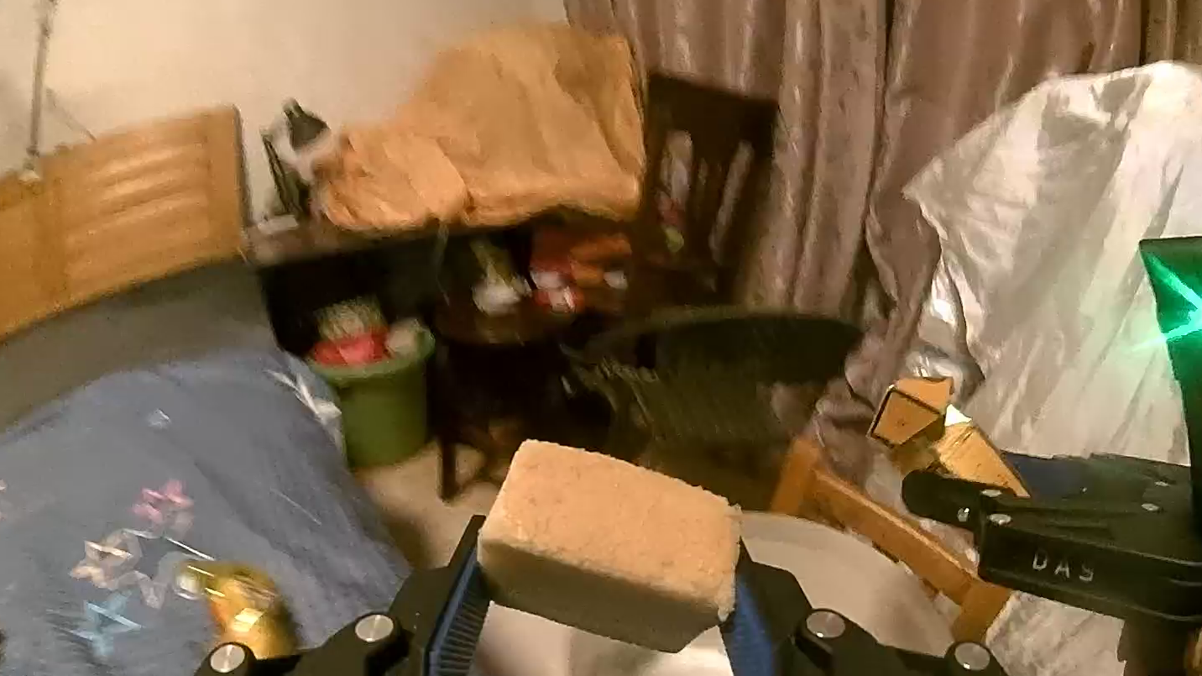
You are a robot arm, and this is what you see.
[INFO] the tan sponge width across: 0.05 meters
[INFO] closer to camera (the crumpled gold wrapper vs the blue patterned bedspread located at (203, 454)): the crumpled gold wrapper
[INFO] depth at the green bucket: 1.15 meters
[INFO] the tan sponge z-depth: 0.10 meters
